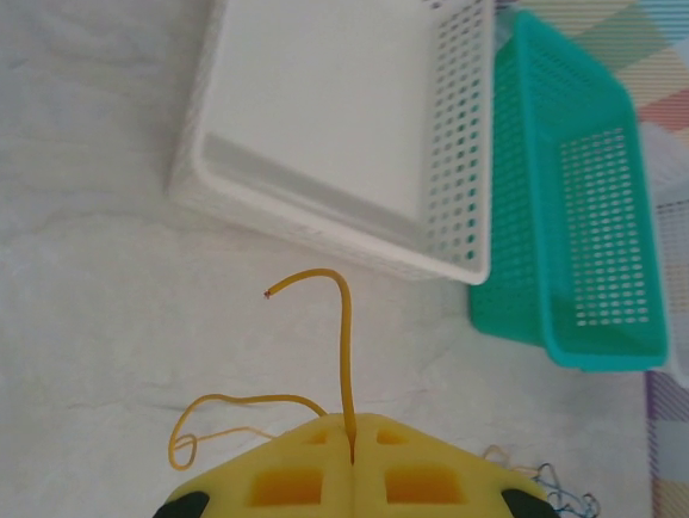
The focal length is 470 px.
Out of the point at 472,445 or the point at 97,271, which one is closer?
the point at 97,271

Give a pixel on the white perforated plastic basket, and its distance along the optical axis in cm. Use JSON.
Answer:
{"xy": [458, 154], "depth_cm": 44.4}

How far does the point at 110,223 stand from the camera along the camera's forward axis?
0.30 metres

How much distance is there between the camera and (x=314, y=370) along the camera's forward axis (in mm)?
367

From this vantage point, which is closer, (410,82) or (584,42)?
(410,82)

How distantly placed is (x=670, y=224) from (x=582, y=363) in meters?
0.51

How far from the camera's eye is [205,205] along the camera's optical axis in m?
0.32

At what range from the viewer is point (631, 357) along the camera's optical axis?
1.532ft

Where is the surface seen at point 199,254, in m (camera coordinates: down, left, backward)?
(-0.003, 0.101, -0.329)

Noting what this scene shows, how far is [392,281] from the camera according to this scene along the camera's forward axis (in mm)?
432

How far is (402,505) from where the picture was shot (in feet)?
0.20

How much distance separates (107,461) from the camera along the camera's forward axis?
0.27 meters

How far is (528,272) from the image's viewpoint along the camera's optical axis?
0.41m

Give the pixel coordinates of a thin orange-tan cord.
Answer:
(346,357)

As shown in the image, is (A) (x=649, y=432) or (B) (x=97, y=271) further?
(A) (x=649, y=432)

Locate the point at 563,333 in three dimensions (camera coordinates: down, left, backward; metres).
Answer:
(0.093, -0.274, -0.579)

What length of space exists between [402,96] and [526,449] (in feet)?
1.32

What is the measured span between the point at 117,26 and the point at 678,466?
2.957 feet

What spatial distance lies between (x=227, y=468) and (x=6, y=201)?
0.894 feet
